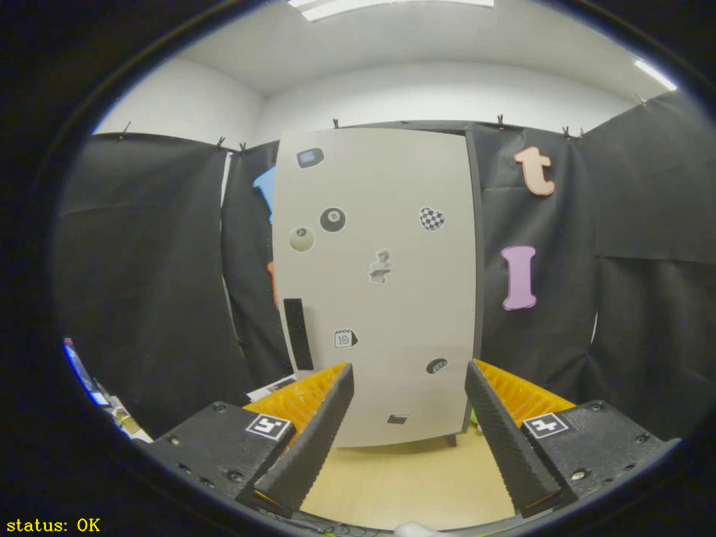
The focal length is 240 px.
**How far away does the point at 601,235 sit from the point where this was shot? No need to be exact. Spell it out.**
Six hundred three millimetres

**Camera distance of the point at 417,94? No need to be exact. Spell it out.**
Nine hundred sixty-eight millimetres

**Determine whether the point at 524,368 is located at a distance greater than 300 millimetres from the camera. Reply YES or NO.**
YES

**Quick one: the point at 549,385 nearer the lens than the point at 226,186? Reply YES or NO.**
YES

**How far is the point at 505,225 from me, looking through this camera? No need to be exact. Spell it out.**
Seven hundred fifty-six millimetres

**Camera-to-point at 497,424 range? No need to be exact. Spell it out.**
Seventy-one millimetres

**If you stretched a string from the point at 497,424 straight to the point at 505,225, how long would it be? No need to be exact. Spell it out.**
Eight hundred seventy-seven millimetres

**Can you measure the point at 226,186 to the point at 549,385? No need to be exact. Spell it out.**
One thousand eight hundred sixty millimetres

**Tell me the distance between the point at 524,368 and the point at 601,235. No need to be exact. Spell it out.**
Seven hundred sixty-one millimetres

